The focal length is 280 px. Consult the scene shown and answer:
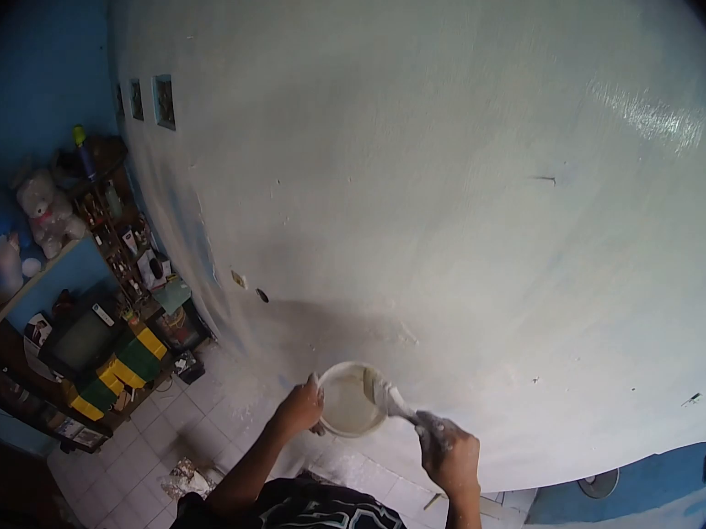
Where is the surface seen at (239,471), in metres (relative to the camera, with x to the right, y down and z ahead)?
(-0.171, 0.307, 0.311)

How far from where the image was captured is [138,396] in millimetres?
1583

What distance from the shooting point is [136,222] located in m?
1.37

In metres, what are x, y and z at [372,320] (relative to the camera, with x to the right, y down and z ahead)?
(0.047, 0.134, 0.665)

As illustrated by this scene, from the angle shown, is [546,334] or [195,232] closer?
[546,334]

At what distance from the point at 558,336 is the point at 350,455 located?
1.87 meters

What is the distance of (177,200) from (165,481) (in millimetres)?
1394

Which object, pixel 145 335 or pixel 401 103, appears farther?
pixel 145 335

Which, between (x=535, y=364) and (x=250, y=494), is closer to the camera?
(x=250, y=494)

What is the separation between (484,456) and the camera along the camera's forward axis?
0.75 m

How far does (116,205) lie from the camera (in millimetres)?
1157

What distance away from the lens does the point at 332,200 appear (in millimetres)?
516

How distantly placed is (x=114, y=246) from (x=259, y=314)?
3.711 feet

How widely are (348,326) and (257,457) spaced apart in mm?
449

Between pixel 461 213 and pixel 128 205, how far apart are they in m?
1.75

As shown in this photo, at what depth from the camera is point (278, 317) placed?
99.5 centimetres

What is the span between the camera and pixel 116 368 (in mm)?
1253

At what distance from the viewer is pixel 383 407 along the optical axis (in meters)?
0.40

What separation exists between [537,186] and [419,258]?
0.24 m

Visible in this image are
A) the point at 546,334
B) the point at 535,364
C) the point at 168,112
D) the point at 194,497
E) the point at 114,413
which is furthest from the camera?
the point at 114,413

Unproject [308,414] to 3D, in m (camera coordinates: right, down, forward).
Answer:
(-0.068, 0.231, 0.387)

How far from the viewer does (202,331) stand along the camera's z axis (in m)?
2.00

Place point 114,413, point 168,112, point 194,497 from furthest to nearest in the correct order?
point 114,413
point 168,112
point 194,497
